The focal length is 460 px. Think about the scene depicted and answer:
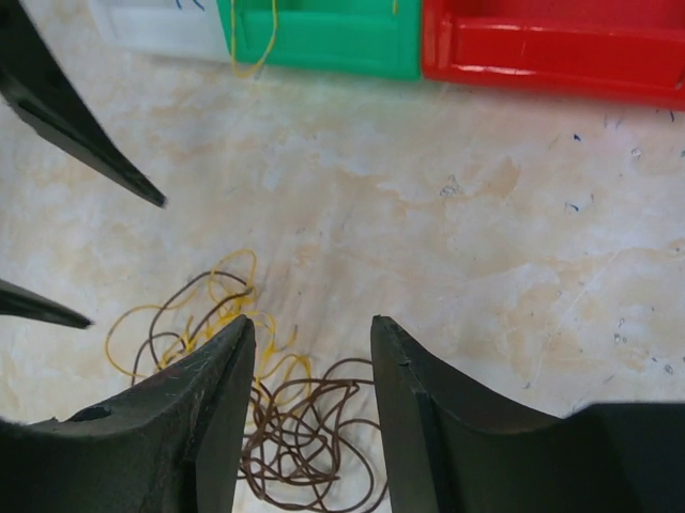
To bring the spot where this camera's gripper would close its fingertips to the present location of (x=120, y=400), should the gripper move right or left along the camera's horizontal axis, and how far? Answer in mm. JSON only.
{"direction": "left", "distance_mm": 30}

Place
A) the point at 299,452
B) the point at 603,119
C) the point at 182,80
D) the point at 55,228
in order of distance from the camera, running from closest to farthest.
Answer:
the point at 603,119 → the point at 299,452 → the point at 182,80 → the point at 55,228

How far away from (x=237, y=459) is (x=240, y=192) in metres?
0.204

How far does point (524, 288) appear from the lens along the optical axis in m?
0.218

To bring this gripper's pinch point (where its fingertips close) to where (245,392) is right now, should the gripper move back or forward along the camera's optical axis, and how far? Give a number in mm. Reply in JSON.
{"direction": "back", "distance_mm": 23}

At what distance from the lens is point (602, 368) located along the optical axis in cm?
20.0

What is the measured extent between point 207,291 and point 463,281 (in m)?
0.157

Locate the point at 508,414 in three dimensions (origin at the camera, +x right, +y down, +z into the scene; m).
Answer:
(0.026, 0.024, 0.072)

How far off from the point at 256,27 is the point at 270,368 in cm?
19.1

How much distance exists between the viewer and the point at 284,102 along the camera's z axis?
0.294m

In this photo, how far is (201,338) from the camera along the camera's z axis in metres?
0.285

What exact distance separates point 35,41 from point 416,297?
193 mm

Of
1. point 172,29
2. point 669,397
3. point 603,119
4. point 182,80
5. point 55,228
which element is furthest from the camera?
point 55,228

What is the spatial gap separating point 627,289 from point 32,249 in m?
0.411

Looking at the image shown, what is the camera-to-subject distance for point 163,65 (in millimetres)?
345

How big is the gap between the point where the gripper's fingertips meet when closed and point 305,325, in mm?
111

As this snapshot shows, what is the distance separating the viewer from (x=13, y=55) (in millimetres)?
154

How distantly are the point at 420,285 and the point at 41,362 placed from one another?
0.957 ft

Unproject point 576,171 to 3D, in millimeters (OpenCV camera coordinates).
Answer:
(109, -40, 219)

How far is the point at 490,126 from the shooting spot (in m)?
0.239

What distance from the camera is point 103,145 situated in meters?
0.198

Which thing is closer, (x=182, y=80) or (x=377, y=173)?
(x=377, y=173)

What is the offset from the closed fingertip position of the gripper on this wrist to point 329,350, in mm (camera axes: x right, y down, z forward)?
(2, 29, 101)

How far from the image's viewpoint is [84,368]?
12.57 inches

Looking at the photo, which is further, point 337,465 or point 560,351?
point 337,465

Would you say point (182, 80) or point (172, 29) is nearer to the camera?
point (172, 29)

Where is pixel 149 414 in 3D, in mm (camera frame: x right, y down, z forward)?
(-30, 25, 70)
